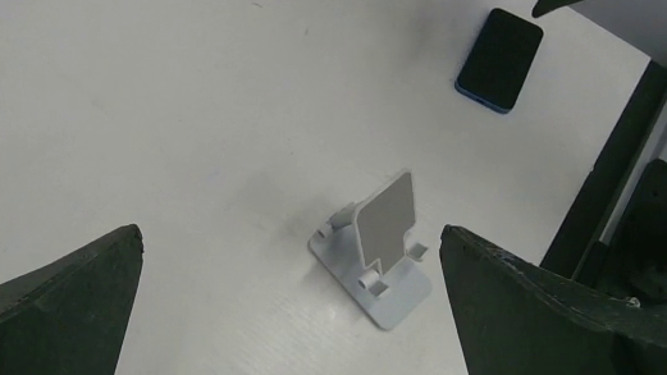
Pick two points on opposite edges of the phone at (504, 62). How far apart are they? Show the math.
Actual size: about 7.0 cm
Endpoints: (474, 47), (528, 74)
Apparent size = sqrt((528 - 474)^2 + (74 - 47)^2) = 60 px
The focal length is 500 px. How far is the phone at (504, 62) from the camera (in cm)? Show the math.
Depth = focal length * actual size / apparent size = 500 * 7.0 / 60 = 58.3 cm
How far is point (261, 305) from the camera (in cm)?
43.7
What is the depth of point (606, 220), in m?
0.52
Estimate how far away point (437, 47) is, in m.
0.59
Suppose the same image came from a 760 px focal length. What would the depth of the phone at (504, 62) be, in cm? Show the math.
Depth = focal length * actual size / apparent size = 760 * 7.0 / 60 = 88.7 cm
